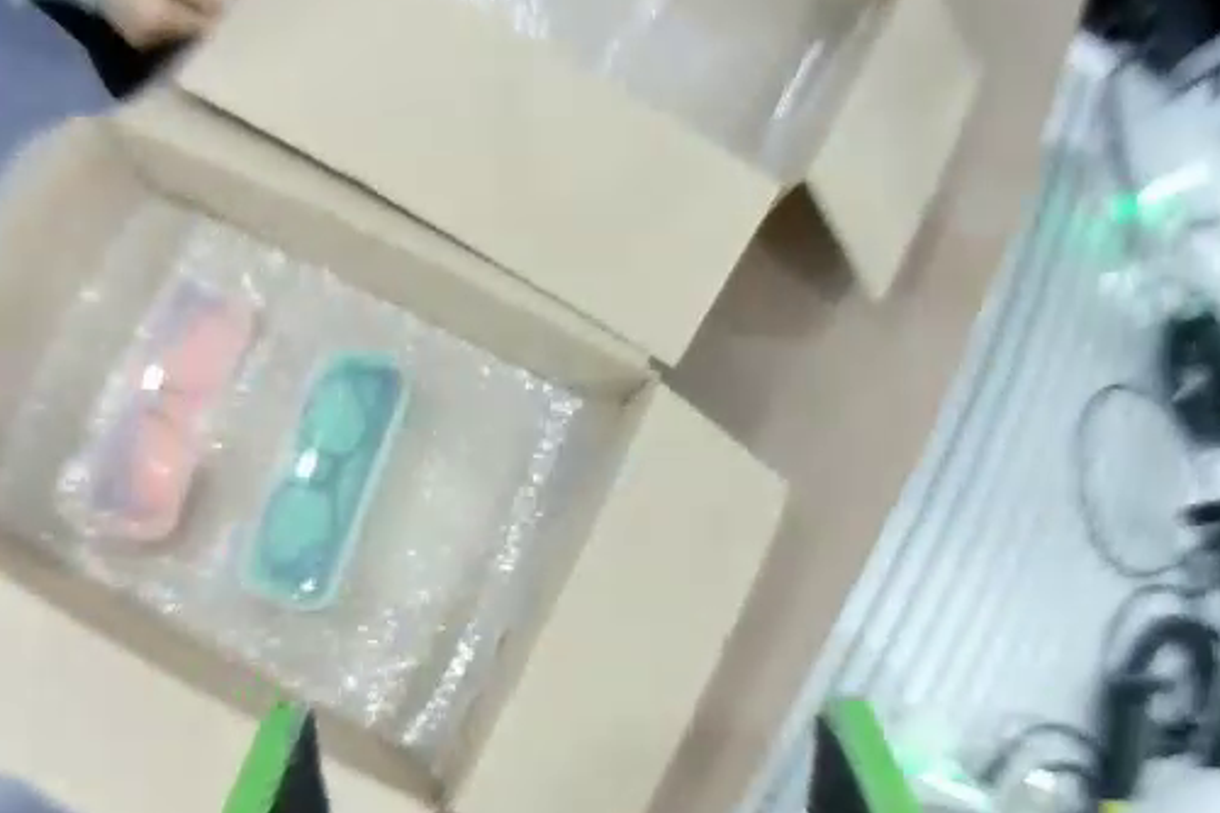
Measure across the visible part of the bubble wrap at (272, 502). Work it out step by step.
True span ≈ 23.5 cm
Endpoints: (204, 638), (376, 300)
Span in pixels = √((376 - 204)² + (638 - 300)²) = 379 px
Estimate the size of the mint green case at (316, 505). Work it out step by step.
True span ≈ 16.0 cm
Endpoints: (280, 603), (372, 354)
Span in pixels = √((372 - 280)² + (603 - 354)²) = 265 px
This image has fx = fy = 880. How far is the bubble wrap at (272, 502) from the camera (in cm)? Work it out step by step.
Distance from the camera = focal length · true span / span in pixels = 880 · 23.5 / 379 = 54.6 cm
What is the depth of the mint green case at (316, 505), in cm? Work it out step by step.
Distance from the camera = focal length · true span / span in pixels = 880 · 16.0 / 265 = 53.1 cm
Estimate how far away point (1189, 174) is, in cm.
73.6
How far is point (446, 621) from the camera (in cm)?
52.5
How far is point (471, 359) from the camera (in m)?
0.543
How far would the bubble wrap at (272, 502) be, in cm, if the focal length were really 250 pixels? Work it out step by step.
Distance from the camera = focal length · true span / span in pixels = 250 · 23.5 / 379 = 15.5 cm
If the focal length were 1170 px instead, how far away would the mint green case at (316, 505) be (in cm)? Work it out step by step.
Distance from the camera = focal length · true span / span in pixels = 1170 · 16.0 / 265 = 70.6 cm
